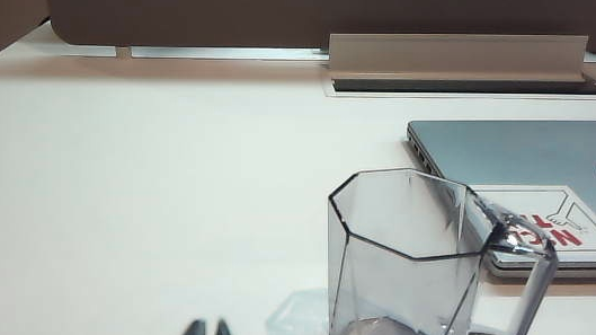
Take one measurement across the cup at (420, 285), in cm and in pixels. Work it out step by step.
True size ≈ 10.9 cm
Edges: (329, 285), (546, 285)
Size in the image = 546 - 329 = 217 px
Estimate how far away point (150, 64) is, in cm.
76.4
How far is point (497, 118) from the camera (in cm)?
60.0
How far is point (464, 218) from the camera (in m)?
0.271
